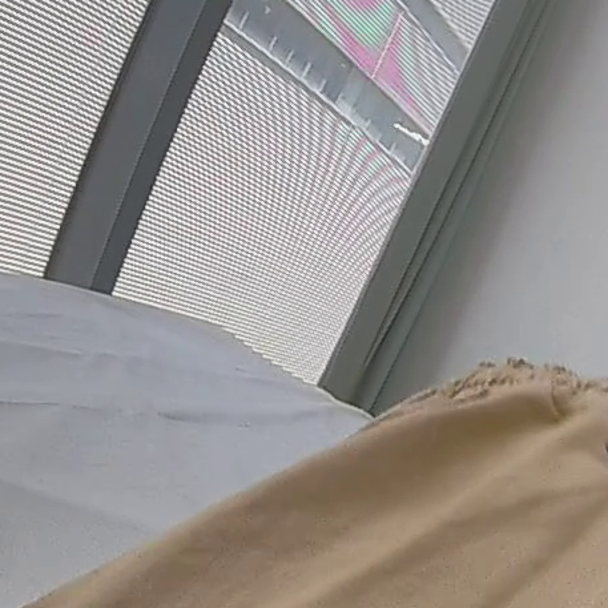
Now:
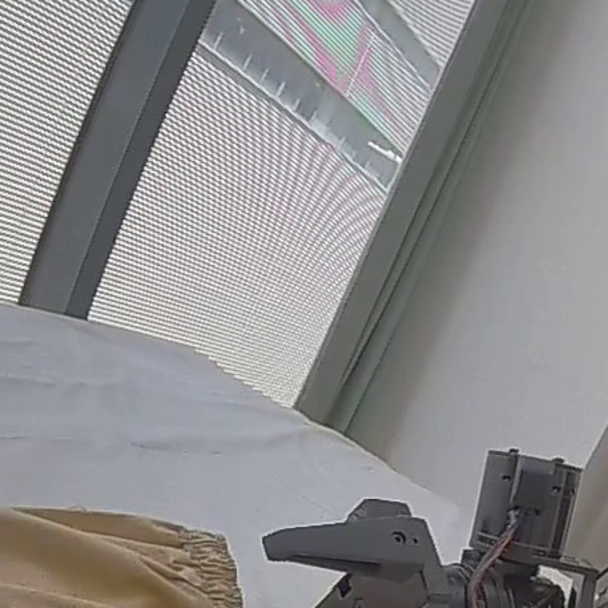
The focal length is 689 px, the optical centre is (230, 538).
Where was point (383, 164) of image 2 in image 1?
[409, 146]
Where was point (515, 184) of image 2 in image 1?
[542, 167]
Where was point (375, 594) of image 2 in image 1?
moved
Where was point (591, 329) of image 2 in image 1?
out of view
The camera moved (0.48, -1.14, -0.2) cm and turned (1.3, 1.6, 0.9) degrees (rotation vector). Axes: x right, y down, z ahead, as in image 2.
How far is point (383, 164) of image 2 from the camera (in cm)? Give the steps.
Match in image 1: (409, 146)
Lens distortion: too large to triangulate
Depth by eye: about 190.8 cm
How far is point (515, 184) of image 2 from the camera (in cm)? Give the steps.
Match in image 1: (542, 167)
Lens distortion: too large to triangulate
Depth by eye: about 188.0 cm
